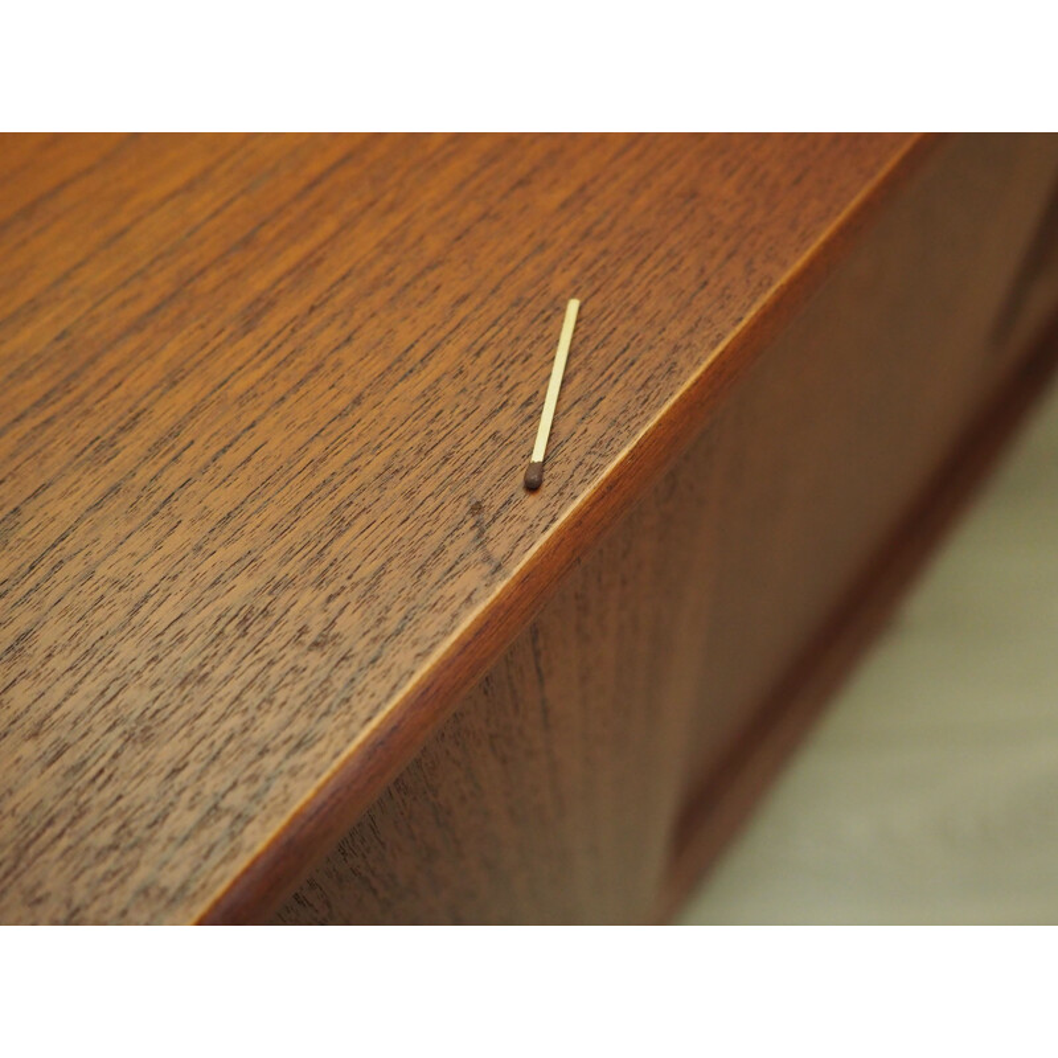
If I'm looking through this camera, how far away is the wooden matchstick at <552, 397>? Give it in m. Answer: About 0.284 metres.
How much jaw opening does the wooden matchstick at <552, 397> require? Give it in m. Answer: About 0.002 metres.
